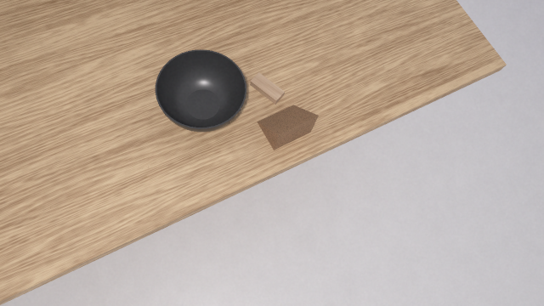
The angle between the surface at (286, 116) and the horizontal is 48°.
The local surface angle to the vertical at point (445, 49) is 90°.
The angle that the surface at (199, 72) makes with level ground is 50°.
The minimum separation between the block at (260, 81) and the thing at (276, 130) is 18mm.
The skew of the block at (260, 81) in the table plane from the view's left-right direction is 39°.
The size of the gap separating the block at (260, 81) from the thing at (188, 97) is 40mm.
